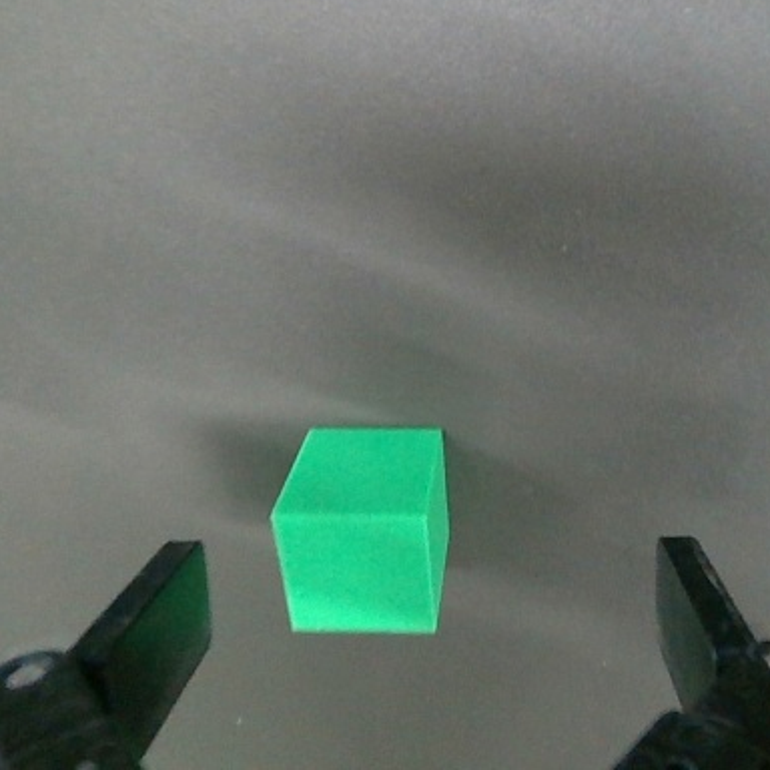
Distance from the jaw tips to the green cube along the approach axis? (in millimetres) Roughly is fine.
9 mm
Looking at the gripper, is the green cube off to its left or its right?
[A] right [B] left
B
